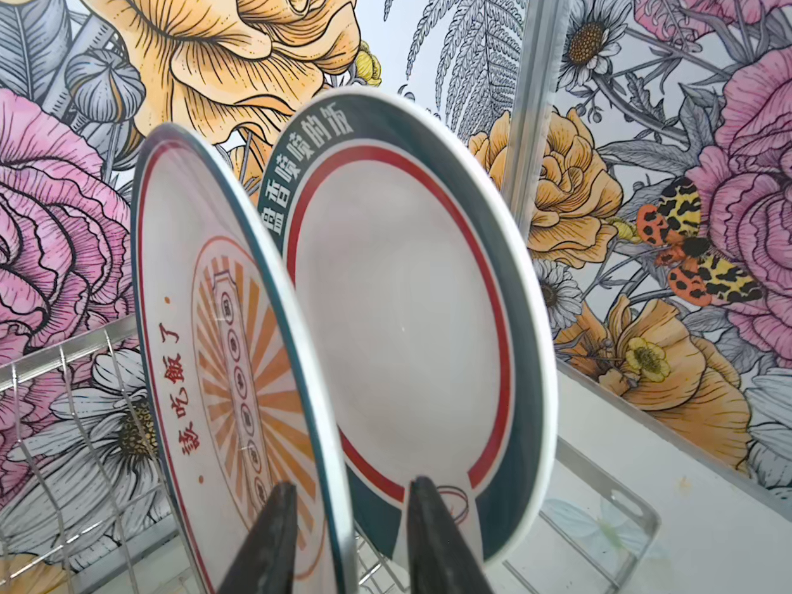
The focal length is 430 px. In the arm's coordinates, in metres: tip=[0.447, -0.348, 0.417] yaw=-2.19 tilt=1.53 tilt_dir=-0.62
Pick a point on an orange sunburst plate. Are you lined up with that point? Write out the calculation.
Orange sunburst plate: at (222, 304)
Spot straight below the gripper: (350, 509)
Error right in the picture ≈ -0.051 m
Error up in the picture ≈ 0.087 m
Picture right, in the arm's axes = (cos(yaw), sin(yaw)) = (cos(-2.19), sin(-2.19)) = (-0.580, -0.814)
Picture up, in the arm's axes = (-sin(yaw), cos(yaw)) = (0.814, -0.580)
Move = error right × picture right + error up × picture up = -0.051 × (-0.580, -0.814) + 0.087 × (0.814, -0.580) = (0.100, -0.009) m
Target = tip + move = (0.447, -0.348) + (0.100, -0.009) = (0.547, -0.357) m
Distance to move = √(0.100² + (-0.009)²) = 0.100 m
Lined up (within 0.02 m)? 0.100 ≥ 0.02, so no
